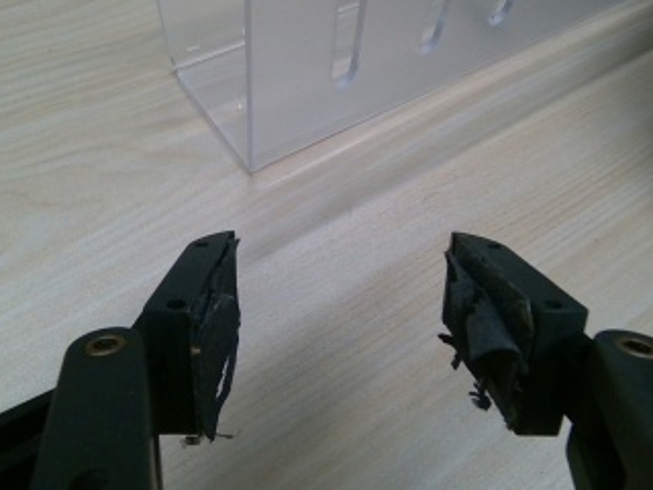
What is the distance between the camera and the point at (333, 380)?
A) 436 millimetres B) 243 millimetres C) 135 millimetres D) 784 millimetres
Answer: C
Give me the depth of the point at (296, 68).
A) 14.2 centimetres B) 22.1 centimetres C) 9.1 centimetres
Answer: A
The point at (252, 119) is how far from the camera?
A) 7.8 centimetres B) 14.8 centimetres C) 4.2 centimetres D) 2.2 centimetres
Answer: B
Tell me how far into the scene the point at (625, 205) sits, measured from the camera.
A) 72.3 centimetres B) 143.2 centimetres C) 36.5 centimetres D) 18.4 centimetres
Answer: D
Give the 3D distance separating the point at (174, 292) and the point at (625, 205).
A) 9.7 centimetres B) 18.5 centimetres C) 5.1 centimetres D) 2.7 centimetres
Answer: B
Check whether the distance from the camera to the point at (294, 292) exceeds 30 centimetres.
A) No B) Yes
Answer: A
